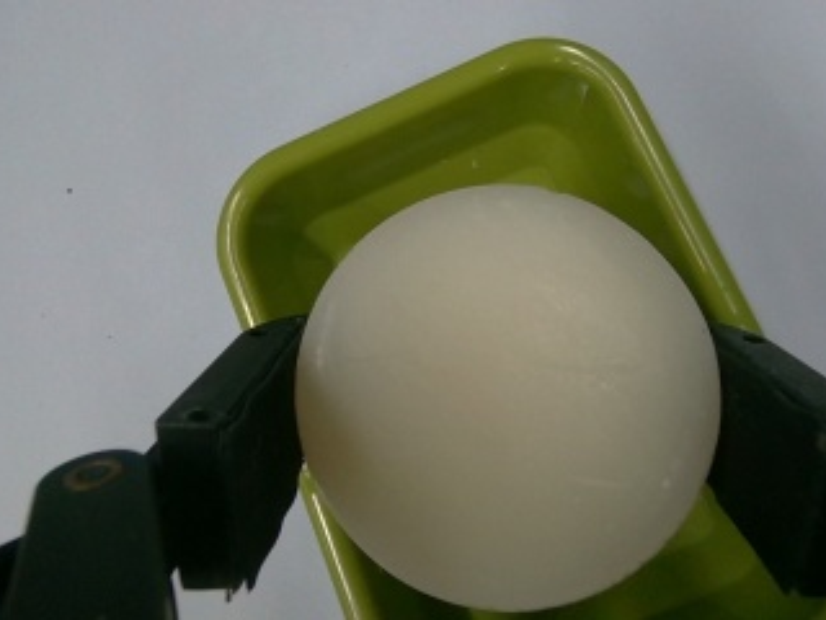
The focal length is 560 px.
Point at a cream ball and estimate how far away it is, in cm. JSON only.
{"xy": [507, 370], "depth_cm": 7.1}
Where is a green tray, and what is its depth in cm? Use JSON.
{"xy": [530, 117], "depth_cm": 12.9}
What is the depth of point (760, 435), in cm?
7.4
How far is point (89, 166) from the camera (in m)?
0.166
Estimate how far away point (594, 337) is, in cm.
7.2
